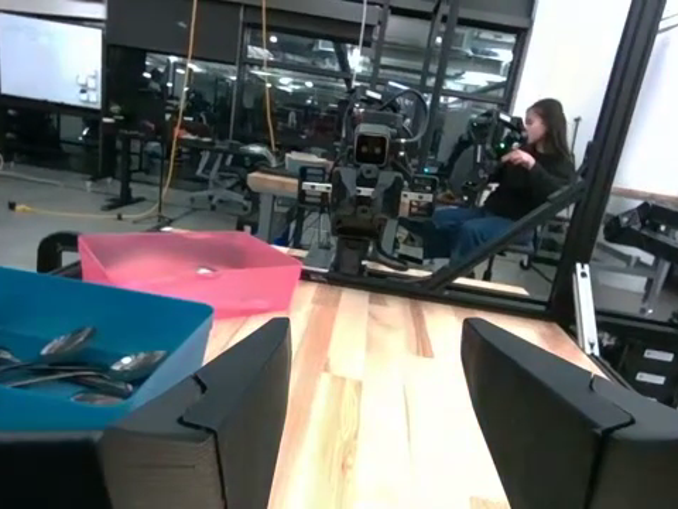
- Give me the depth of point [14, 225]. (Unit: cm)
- 330.8 cm
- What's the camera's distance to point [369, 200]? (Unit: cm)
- 60.7 cm
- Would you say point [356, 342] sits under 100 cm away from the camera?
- yep
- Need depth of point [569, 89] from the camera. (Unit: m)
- 4.075 m
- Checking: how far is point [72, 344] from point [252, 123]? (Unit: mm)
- 3647 mm
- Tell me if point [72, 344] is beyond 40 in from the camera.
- nope
